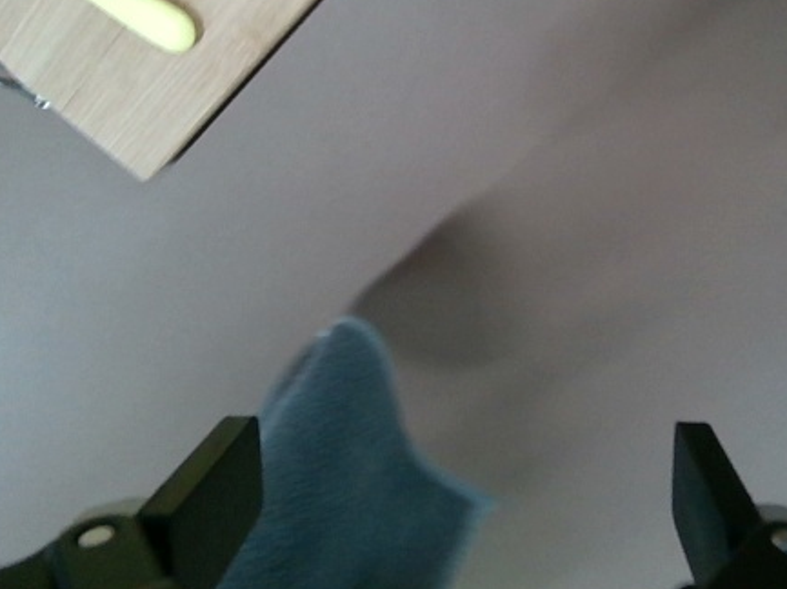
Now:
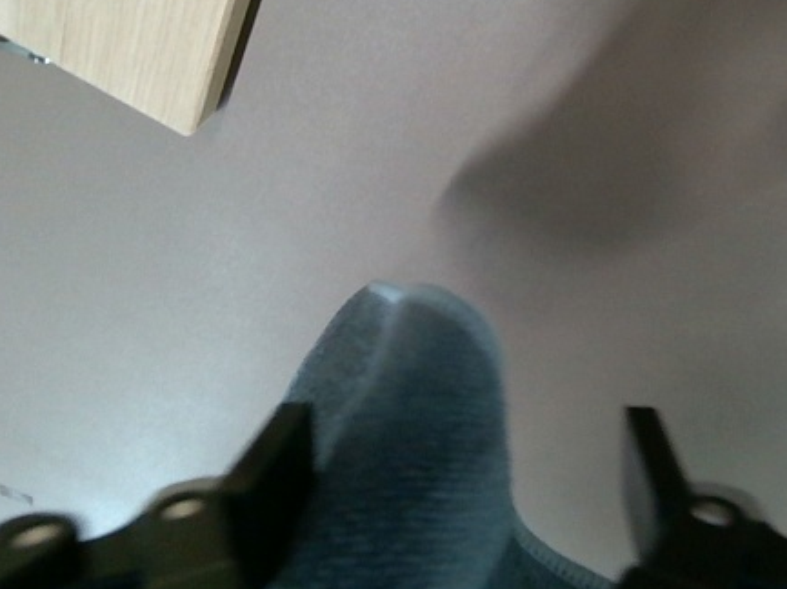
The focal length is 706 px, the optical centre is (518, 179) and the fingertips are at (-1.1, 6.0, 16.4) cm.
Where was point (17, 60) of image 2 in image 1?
[19, 101]
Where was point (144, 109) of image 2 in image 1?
[117, 156]
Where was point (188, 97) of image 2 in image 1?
[155, 156]
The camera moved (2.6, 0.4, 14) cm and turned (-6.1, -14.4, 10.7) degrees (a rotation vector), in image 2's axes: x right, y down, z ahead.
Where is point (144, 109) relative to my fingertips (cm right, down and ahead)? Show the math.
Match in image 1: (117, 156)
Lens distortion: small
Corrected for the turn = (117, 156) rotated by (6.1, 14.4, -10.7) degrees = (320, 139)
Shift in x = 320 - 144 = 176 px
Pixels from centre = 320 - 518 = -198 px
Depth = (focal length × move right - pixels from centre × move ahead) / shift = (706 × 2.6 - (-198) × 14) / 176 = (1835.6 - (-2772)) / 176 = 4607.6 / 176 = 26.2 cm
Right of the camera = (x - centre x) × depth / focal length = (144 - 518) × 26.2 / 706 = -13.9 cm
Down from the camera = (y - centre y) × depth / focal length = (109 - 179) × 26.2 / 706 = -2.6 cm
Offset = (right, down, depth) - fingertips = (-13.9, -2.6, 26.2) - (-1.1, 6.0, 16.4) = (-12.8, -8.6, 9.8) cm
Between the fingers? no
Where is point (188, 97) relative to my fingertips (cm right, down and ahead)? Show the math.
Match in image 1: (155, 156)
Lens distortion: small
Corrected for the turn = (155, 156) rotated by (6.1, 14.4, -10.7) degrees = (351, 132)
Shift in x = 351 - 188 = 163 px
Pixels from centre = 351 - 518 = -167 px
Depth = (focal length × move right - pixels from centre × move ahead) / shift = (706 × 2.6 - (-167) × 14) / 163 = (1835.6 - (-2338)) / 163 = 4173.6 / 163 = 25.6 cm
Right of the camera = (x - centre x) × depth / focal length = (188 - 518) × 25.6 / 706 = -12.0 cm
Down from the camera = (y - centre y) × depth / focal length = (97 - 179) × 25.6 / 706 = -3.0 cm
Offset = (right, down, depth) - fingertips = (-12.0, -3.0, 25.6) - (-1.1, 6.0, 16.4) = (-10.9, -9.0, 9.2) cm
Between the fingers? no
